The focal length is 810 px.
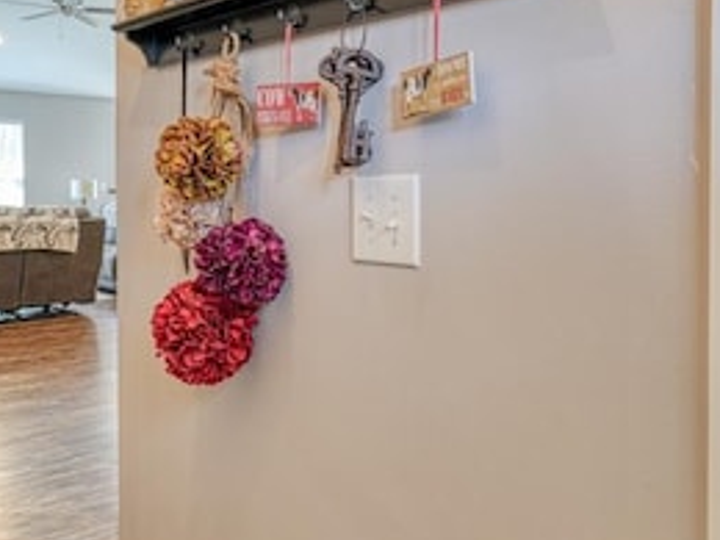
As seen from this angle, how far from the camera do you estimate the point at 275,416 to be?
1311mm

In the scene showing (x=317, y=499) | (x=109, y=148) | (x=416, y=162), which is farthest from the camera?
(x=109, y=148)

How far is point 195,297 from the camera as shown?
1.27 m

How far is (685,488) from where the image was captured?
2.68 ft

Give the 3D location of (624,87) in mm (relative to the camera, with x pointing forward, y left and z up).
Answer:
(825, -263, 187)

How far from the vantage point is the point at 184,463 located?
60.0 inches

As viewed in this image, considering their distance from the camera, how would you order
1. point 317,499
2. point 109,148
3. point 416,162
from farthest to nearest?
point 109,148, point 317,499, point 416,162

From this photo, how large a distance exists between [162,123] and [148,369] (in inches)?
19.1

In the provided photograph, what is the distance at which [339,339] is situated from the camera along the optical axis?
118 cm

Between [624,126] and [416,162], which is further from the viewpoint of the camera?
[416,162]

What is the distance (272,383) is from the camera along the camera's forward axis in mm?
1309

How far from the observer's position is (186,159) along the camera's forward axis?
124cm

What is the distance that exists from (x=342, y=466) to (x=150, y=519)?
62 centimetres

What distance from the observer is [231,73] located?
1282mm

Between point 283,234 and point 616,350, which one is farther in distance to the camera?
point 283,234

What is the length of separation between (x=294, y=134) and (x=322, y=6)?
7.9 inches

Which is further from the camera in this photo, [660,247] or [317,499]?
[317,499]

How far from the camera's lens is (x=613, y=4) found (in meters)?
0.82

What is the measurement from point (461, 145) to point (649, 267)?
0.90 feet

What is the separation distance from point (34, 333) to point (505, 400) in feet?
19.0

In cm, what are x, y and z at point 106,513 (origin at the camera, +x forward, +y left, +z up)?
(295, 93, -87)

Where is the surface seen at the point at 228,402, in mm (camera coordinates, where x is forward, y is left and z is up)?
(1398, 231, -224)

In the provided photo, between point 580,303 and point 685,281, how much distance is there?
0.12 metres
